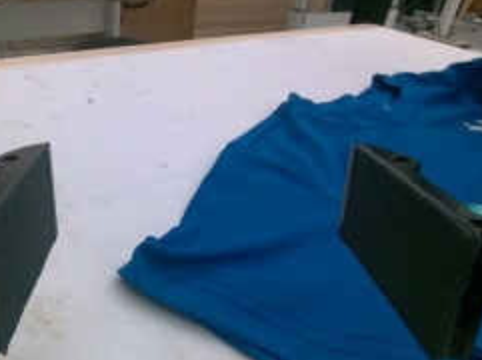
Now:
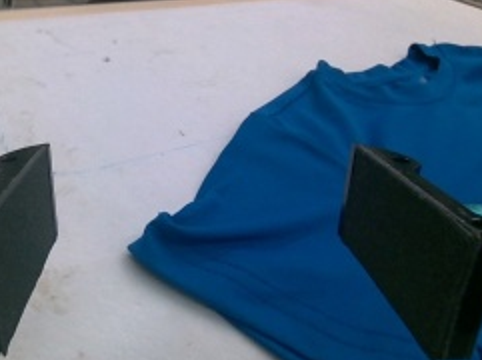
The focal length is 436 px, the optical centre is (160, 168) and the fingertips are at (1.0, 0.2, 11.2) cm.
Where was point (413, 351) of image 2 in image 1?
[393, 351]
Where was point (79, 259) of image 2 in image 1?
[71, 285]
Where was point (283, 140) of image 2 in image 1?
[261, 166]
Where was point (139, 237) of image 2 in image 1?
[127, 261]
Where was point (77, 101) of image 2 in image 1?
[63, 139]
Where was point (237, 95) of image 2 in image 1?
[214, 127]
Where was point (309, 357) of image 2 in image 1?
out of view
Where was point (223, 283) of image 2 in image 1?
[210, 299]
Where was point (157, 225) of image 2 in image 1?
[144, 248]
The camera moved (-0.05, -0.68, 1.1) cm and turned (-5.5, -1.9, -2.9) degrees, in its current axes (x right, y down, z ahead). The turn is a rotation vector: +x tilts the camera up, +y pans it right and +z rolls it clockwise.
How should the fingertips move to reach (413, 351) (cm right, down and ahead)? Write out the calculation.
Same point in image 1: (393, 351)
Lens distortion: small
Corrected for the turn = (393, 351) rotated by (5.5, 1.9, 2.9) degrees = (395, 318)
Disparity in y = 318 - 351 = -33 px
Pixels from centre = 318 - 168 = 150 px
Depth = (focal length * move down - pixels from centre * move ahead) / disparity = (436 * (-0.68) - 150 * 1.1) / (-33) = (-296.48 - 165) / (-33) = -461.48 / (-33) = 14.0 cm
Right of the camera = (x - centre x) * depth / focal length = (413 - 160) * 14.0 / 436 = 8.1 cm
Down from the camera = (y - centre y) * depth / focal length = (351 - 168) * 14.0 / 436 = 5.9 cm
Offset = (right, down, depth) - fingertips = (8.1, 5.9, 14.0) - (1.0, 0.2, 11.2) = (7.1, 5.7, 2.8) cm
Between the fingers? no
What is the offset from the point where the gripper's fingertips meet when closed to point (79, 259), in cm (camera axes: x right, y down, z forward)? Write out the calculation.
Same point in image 1: (71, 285)
Lens distortion: small
Corrected for the turn = (71, 285) rotated by (5.5, 1.9, 2.9) degrees = (83, 236)
Disparity in y = 236 - 259 = -23 px
Pixels from centre = 236 - 168 = 68 px
Depth = (focal length * move down - pixels from centre * move ahead) / disparity = (436 * (-0.68) - 68 * 1.1) / (-23) = (-296.48 - 74.8) / (-23) = -371.28 / (-23) = 16.1 cm
Right of the camera = (x - centre x) * depth / focal length = (79 - 160) * 16.1 / 436 = -3.0 cm
Down from the camera = (y - centre y) * depth / focal length = (259 - 168) * 16.1 / 436 = 3.4 cm
Offset = (right, down, depth) - fingertips = (-3.0, 3.4, 16.1) - (1.0, 0.2, 11.2) = (-4.0, 3.2, 4.9) cm
Between the fingers? no
